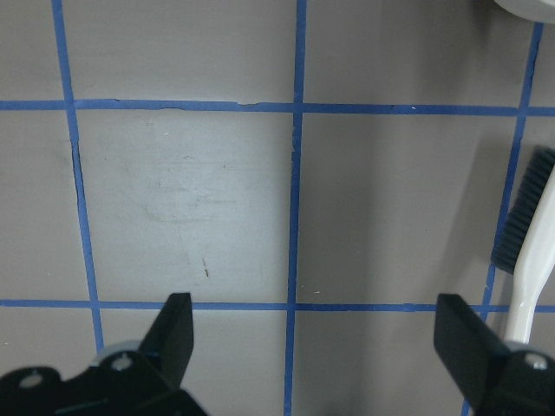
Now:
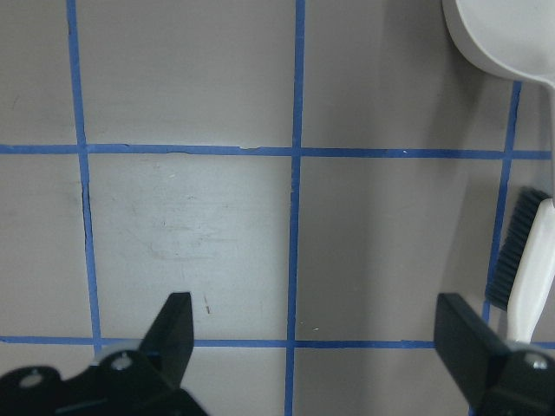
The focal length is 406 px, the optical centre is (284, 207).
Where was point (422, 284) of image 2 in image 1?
[427, 247]
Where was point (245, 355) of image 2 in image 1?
[245, 318]
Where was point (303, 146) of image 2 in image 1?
[305, 101]
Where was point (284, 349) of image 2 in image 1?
[284, 312]
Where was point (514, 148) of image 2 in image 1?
[530, 104]
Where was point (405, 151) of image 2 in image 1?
[413, 107]
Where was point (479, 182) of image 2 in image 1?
[491, 140]
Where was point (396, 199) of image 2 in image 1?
[403, 159]
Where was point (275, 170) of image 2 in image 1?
[275, 127]
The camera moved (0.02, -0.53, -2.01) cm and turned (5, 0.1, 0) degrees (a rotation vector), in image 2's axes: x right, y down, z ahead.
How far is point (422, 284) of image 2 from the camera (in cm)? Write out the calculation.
In image 1: (427, 247)
Lens distortion: small
With the camera's turn undone = (427, 247) rotated by (-5, -0.1, 0) degrees = (428, 283)
Disparity in x = 428 − 422 = 6 px, too small to triangulate
Depth ≈ 48.9 cm
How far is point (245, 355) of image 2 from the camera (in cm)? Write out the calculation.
In image 1: (245, 318)
Lens distortion: small
With the camera's turn undone = (245, 318) rotated by (-5, -0.1, 0) degrees = (243, 357)
Disparity in x = 243 − 245 = -2 px, too small to triangulate
Depth ≈ 50.4 cm
